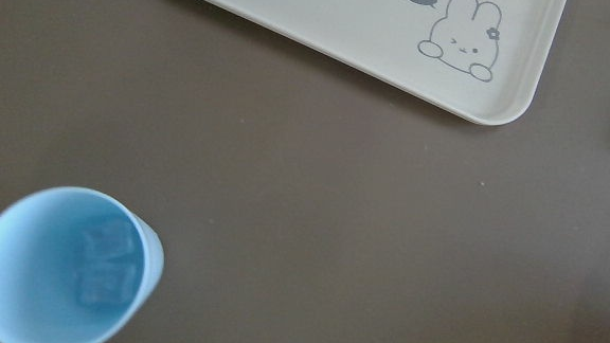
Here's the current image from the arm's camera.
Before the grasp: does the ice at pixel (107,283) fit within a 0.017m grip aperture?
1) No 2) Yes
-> 1) No
